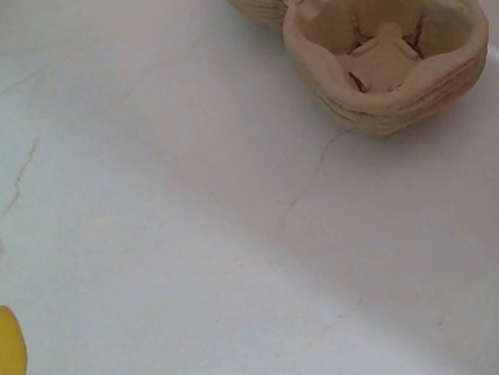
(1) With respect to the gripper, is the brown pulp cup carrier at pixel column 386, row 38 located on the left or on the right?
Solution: right
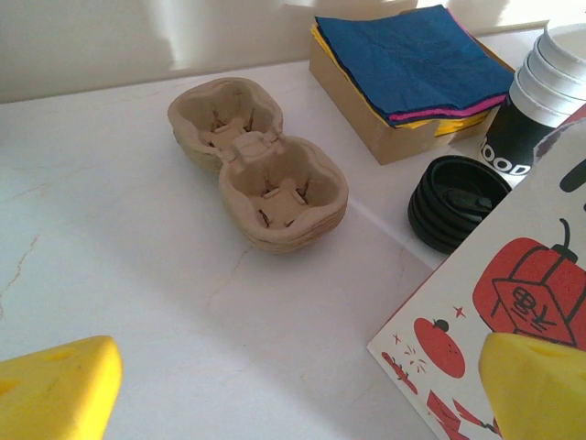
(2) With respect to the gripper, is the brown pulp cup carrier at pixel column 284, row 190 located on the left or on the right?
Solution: left
